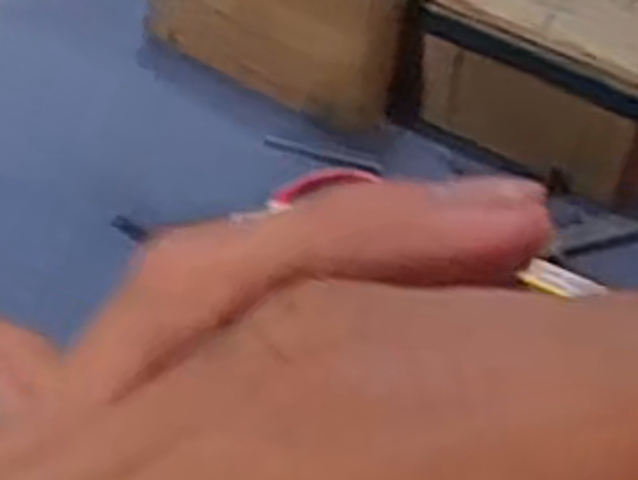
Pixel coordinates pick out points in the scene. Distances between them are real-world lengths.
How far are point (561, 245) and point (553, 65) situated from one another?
0.139m

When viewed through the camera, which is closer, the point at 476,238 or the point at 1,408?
the point at 476,238

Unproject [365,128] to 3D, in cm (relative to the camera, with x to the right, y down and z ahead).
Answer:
(3.9, -9.4, 101.4)

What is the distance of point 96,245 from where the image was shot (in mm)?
962

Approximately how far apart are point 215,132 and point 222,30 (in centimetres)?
8.8

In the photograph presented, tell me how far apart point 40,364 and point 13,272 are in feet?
1.572

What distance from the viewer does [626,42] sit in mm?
938

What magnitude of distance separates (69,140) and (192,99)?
0.115m

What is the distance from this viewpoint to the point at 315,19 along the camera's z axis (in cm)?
95.3

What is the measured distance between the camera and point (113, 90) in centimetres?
108.5

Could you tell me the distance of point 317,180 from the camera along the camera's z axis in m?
1.008

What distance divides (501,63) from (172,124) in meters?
0.296

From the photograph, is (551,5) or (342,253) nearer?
(342,253)

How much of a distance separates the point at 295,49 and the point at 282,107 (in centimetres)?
8.7

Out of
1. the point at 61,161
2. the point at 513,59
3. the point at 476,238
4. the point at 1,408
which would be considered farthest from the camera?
the point at 61,161

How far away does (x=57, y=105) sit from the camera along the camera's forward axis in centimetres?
108.3

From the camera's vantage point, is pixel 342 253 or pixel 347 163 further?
pixel 347 163

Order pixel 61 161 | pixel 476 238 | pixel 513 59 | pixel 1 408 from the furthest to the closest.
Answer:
pixel 61 161 > pixel 513 59 > pixel 1 408 > pixel 476 238

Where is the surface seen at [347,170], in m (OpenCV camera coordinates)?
(0.024, -0.060, 1.028)

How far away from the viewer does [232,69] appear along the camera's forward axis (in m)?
1.090

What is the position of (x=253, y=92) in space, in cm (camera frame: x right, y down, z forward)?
(-5.9, -13.2, 108.4)

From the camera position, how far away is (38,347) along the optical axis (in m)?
0.507

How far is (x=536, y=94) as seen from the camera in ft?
3.143
